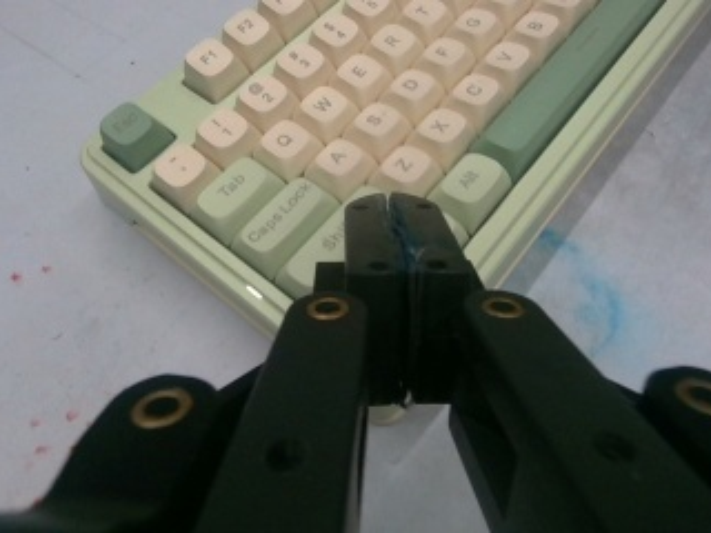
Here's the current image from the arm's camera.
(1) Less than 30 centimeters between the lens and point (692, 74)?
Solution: Yes.
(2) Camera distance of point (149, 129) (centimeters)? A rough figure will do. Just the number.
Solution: 16
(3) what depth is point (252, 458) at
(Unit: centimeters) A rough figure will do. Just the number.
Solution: 5
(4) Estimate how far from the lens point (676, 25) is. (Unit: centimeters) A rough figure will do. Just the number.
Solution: 17
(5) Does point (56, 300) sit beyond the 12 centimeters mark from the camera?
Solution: Yes.
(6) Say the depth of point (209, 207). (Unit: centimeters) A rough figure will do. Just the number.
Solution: 15
